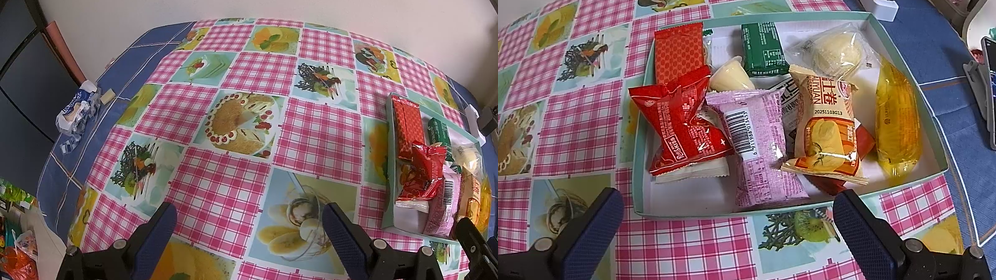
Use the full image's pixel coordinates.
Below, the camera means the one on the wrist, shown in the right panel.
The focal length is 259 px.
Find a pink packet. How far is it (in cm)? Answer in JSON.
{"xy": [757, 142], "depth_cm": 19.3}
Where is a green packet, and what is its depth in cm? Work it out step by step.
Pixel: (763, 50)
Endpoints: (744, 51), (782, 48)
Size in pixels = sqrt((782 - 744)**2 + (51 - 48)**2) = 38 px
Physical size ~ 4.2 cm
Depth = focal length * physical size / size in pixels = 259 * 4.2 / 38 = 28.6 cm
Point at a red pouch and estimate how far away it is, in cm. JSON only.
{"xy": [682, 121], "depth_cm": 19.1}
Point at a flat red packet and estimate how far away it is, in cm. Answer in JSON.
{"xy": [679, 52], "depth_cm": 27.5}
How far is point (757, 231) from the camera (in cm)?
20.4
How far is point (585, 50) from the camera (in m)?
0.357
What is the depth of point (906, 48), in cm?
30.0
